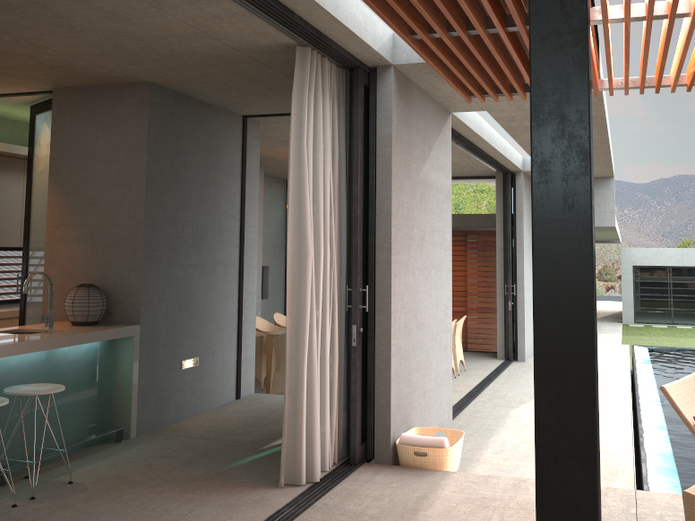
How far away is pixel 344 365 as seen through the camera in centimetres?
604

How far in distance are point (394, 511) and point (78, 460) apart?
244cm

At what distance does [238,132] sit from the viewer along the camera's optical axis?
8.22 m

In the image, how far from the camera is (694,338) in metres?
24.2

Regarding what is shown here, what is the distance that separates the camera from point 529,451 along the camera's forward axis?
765 cm

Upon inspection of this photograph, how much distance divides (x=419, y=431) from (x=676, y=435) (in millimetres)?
3412

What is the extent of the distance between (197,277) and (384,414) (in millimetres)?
2475

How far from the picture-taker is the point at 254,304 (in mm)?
8696

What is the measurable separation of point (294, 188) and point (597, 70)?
261 cm

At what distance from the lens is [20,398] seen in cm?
520

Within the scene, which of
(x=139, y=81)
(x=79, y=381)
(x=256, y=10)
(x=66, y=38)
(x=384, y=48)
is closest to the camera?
(x=256, y=10)

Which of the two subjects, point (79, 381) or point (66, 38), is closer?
point (66, 38)

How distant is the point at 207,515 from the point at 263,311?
10.4 m

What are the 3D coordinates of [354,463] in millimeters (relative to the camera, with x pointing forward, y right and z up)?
(5873, 49, -1438)

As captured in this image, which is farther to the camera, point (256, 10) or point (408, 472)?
point (408, 472)

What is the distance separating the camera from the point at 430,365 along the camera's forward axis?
713cm

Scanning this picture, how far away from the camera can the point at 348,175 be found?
6.07m

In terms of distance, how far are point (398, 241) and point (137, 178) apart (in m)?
2.30

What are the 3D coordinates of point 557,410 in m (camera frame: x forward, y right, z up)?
(1.66, 0.43, -0.30)

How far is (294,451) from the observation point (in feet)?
17.6

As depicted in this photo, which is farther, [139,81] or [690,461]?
[690,461]

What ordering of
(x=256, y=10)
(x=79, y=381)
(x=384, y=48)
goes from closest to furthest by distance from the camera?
(x=256, y=10) < (x=384, y=48) < (x=79, y=381)

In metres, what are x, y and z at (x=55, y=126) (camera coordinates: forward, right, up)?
(6.96, -2.60, 1.19)
